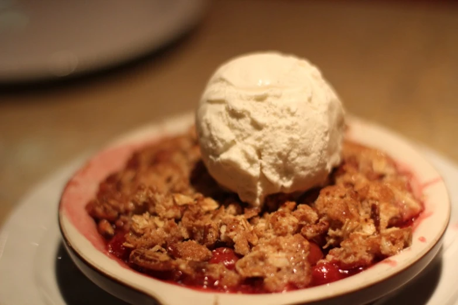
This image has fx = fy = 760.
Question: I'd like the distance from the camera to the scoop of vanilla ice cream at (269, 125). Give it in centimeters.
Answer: 27.7

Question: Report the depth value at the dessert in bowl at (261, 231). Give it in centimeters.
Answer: 26.6

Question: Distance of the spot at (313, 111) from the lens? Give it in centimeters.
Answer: 28.1

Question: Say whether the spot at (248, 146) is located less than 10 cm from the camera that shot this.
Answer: no

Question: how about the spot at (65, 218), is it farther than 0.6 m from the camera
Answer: no

